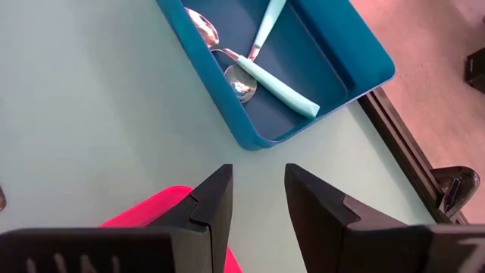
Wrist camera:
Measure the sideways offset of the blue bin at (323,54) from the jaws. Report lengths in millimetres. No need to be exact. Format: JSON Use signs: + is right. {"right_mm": 100}
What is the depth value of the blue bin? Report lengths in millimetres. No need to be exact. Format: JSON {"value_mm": 331}
